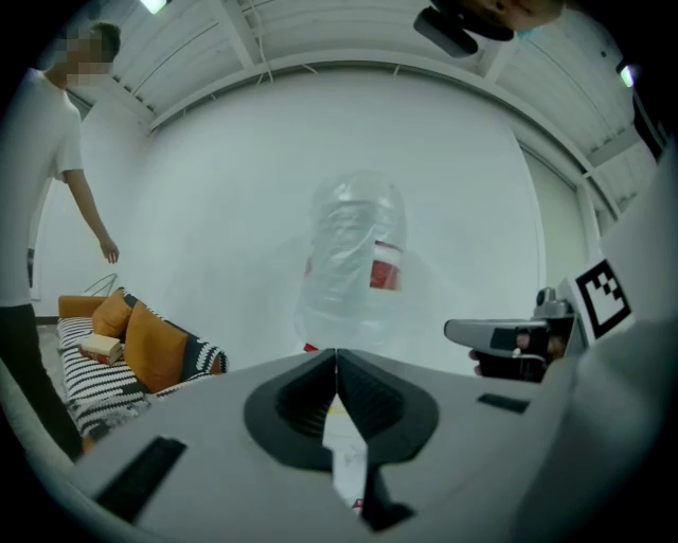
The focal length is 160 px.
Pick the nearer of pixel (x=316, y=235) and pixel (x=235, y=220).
pixel (x=316, y=235)
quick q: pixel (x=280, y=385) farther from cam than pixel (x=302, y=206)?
No.
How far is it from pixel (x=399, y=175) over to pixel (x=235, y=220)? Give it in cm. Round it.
80
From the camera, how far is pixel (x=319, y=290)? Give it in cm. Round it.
33
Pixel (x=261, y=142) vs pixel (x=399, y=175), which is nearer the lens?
pixel (x=399, y=175)
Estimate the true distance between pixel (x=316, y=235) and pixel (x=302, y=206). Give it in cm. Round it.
36
